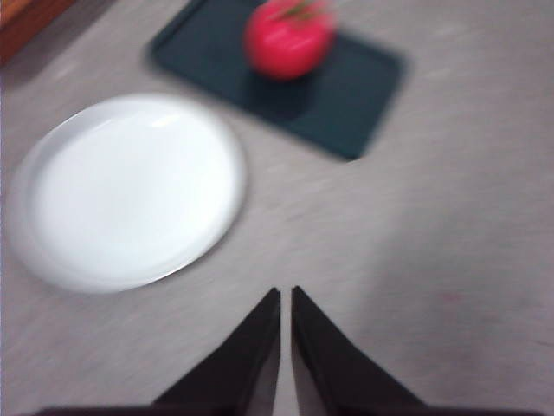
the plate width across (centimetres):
21.9
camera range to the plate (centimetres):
35.8
